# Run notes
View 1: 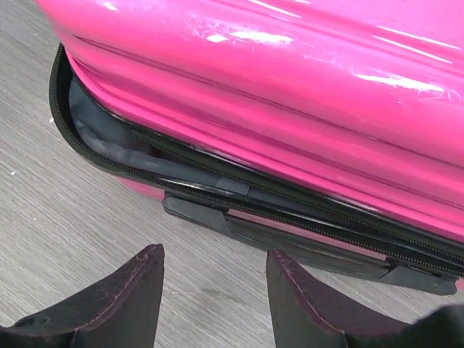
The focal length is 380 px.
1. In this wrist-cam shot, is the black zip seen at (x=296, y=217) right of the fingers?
yes
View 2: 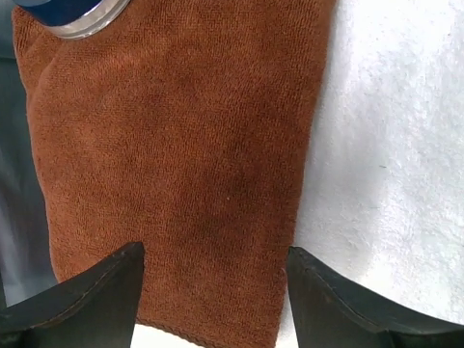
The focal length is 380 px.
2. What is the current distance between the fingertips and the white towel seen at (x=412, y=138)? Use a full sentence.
The Euclidean distance from the gripper fingertips to the white towel seen at (x=412, y=138) is 9.6 centimetres.
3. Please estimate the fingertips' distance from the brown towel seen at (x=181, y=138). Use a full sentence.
The brown towel seen at (x=181, y=138) sits 5.4 centimetres from the gripper's fingertips.
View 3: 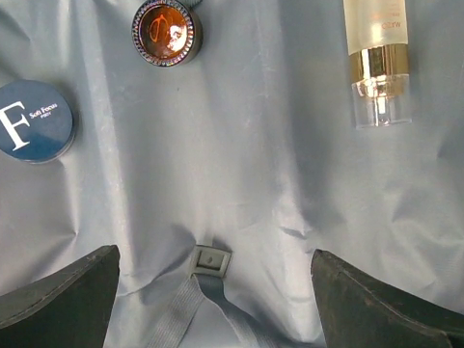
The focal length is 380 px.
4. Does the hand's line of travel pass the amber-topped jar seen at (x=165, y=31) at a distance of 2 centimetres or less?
no
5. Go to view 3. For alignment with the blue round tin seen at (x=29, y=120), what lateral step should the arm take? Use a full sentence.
The lateral shift required before the jaws line up with the blue round tin seen at (x=29, y=120) is 14.5 centimetres left.
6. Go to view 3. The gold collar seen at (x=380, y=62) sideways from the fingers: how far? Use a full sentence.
With respect to the gripper tips, the lateral displacement of the gold collar seen at (x=380, y=62) is 10.4 centimetres right.
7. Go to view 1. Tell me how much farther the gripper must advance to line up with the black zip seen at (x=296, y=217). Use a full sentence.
The black zip seen at (x=296, y=217) lies ahead of the gripper tips, along the gripper axis, by 6.1 centimetres.
